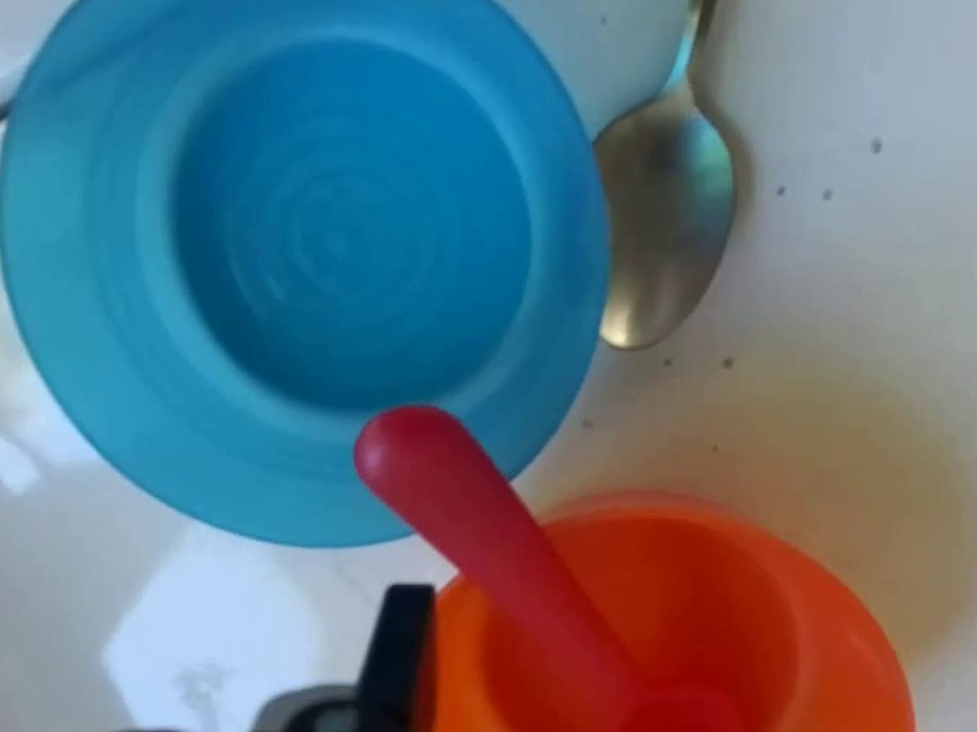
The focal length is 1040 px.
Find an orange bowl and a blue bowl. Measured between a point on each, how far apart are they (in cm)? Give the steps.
Orange bowl: at (855, 691), depth ≈ 24.1 cm
Blue bowl: at (94, 279), depth ≈ 22.5 cm
Offset in the image plane ≈ 19.3 cm
Depth offset = 24.1 - 22.5 = 1.6 cm
Total distance = √(offset in the image plane² + depth offset²) = √(19.3² + 1.6²) = 19.4 cm
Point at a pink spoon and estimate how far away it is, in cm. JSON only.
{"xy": [541, 593], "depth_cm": 20.9}
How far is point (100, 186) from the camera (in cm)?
22.4
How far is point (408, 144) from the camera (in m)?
0.230
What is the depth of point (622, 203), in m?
0.218
